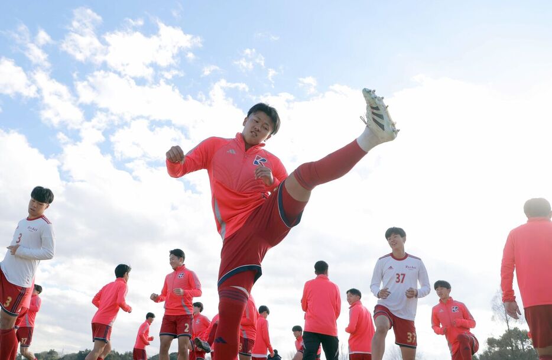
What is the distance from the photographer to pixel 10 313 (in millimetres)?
5934

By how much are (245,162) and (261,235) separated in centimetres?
79

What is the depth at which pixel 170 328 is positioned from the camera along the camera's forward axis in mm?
9836

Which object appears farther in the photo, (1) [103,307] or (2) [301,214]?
(1) [103,307]

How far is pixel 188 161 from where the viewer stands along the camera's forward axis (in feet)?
13.4

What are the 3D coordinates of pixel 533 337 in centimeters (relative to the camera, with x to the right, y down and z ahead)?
(263, 161, 470)

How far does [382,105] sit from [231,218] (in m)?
1.55

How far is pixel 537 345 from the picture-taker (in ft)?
15.3

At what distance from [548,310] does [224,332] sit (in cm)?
346

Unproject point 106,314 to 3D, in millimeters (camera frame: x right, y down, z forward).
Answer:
(-3786, 3000, 10305)

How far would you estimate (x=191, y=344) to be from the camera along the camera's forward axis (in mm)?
9531

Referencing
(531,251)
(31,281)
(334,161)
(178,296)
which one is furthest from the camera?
(178,296)

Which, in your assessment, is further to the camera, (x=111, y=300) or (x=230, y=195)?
(x=111, y=300)

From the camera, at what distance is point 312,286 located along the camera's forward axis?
9.16 m

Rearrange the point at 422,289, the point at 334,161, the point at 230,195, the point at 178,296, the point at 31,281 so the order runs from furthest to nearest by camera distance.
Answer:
the point at 178,296 > the point at 422,289 > the point at 31,281 > the point at 230,195 > the point at 334,161

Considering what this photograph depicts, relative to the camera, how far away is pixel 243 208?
3861mm

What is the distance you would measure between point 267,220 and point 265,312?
476 inches

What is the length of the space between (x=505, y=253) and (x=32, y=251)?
19.6 feet

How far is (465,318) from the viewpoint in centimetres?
1021

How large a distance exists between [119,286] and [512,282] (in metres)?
8.21

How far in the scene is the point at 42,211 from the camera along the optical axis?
6605mm

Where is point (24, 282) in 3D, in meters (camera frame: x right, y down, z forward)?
(-3.36, 1.37, 6.16)

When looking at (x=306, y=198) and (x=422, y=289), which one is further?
(x=422, y=289)
